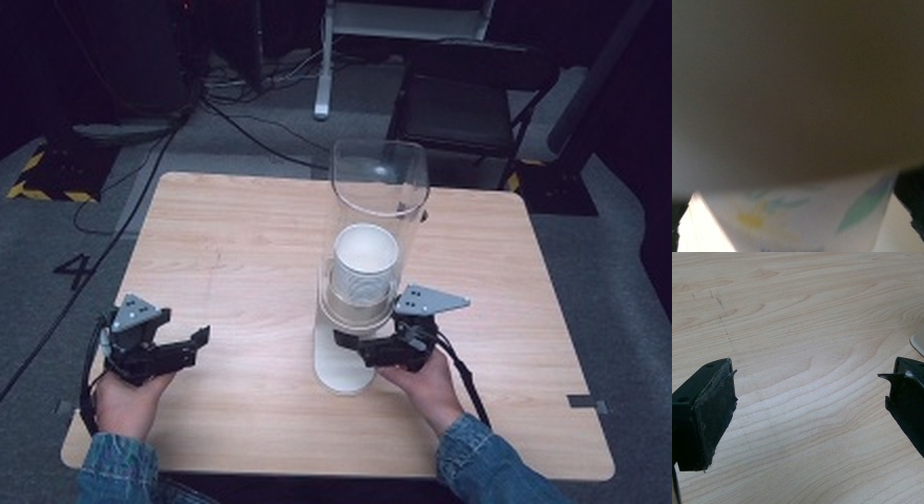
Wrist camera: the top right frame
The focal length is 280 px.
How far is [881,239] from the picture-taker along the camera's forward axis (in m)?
0.20

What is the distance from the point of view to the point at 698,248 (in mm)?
201

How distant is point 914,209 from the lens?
0.08 m

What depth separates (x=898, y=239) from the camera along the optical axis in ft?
0.65

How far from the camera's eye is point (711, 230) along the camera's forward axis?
21.3 cm

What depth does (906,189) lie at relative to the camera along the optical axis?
8.6 centimetres

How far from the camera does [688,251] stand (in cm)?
20.0
